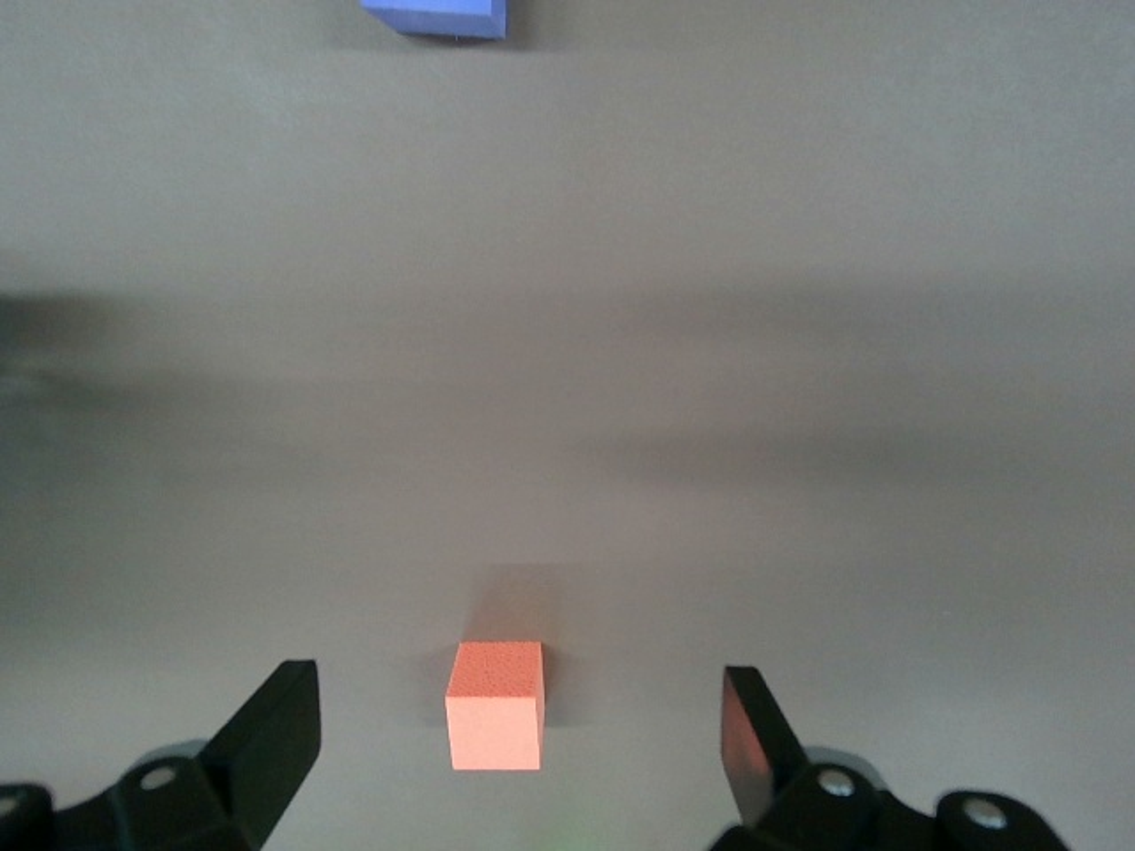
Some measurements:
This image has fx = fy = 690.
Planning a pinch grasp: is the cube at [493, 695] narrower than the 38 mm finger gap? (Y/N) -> N.
